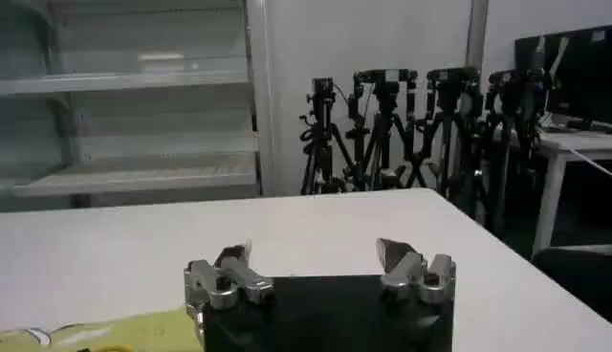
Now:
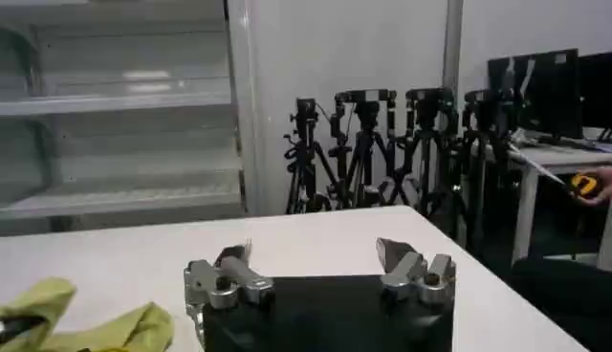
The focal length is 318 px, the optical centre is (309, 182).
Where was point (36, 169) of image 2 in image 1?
[56, 148]
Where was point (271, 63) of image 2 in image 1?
[287, 42]
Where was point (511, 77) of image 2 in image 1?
[540, 56]
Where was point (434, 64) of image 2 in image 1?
[458, 43]
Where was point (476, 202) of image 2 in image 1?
[498, 188]
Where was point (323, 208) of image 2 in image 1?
[339, 191]
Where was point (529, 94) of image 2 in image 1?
[560, 75]
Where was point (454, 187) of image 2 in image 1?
[475, 173]
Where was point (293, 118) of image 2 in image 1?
[309, 98]
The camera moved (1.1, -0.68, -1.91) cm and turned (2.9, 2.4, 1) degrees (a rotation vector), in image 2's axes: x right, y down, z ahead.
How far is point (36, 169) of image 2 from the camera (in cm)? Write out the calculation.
In image 1: (56, 148)
Lens distortion: small
Corrected for the turn = (56, 148) rotated by (-2.9, -2.4, -1) degrees = (34, 168)
Disparity in x = 34 - 36 = -2 px, too small to triangulate
Depth ≈ 139.1 cm
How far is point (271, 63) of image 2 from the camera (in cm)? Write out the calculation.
In image 1: (287, 42)
Lens distortion: small
Corrected for the turn = (287, 42) rotated by (-2.9, -2.4, -1) degrees = (272, 61)
Disparity in y = 61 - 63 = -2 px, too small to triangulate
Depth ≈ 163.1 cm
